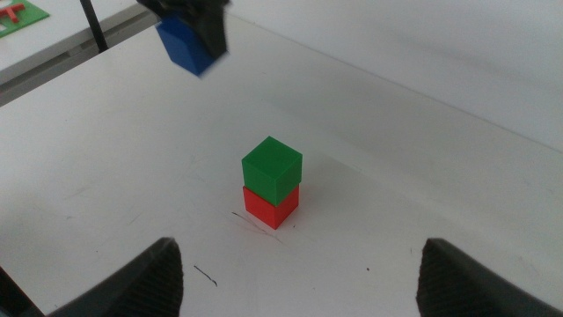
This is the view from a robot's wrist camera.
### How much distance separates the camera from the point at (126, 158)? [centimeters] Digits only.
58.4

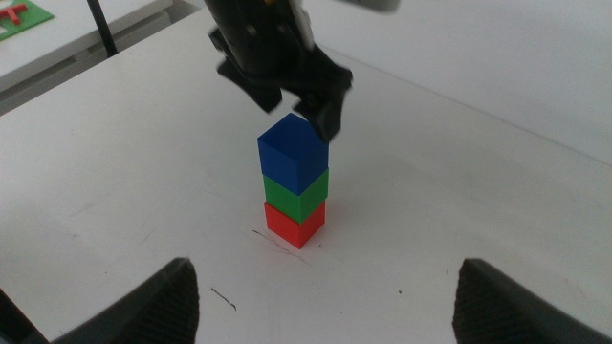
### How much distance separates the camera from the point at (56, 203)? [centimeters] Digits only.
55.2

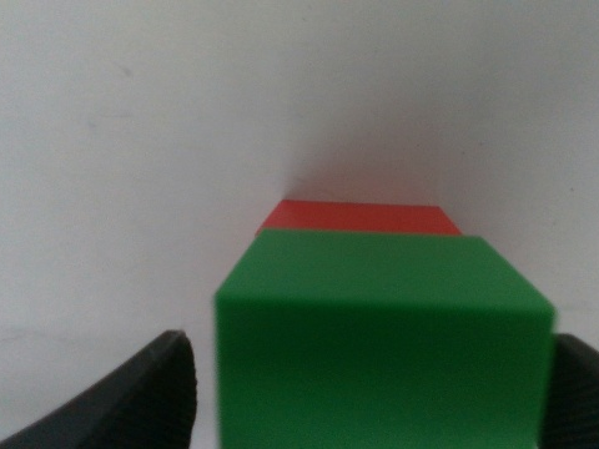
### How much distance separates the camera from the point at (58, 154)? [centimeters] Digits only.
17.8

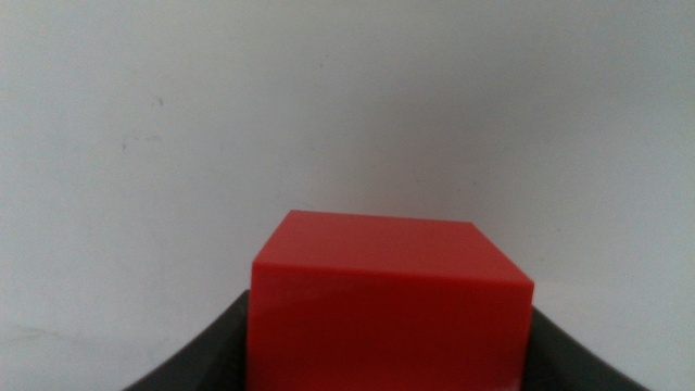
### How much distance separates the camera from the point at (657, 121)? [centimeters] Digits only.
15.1

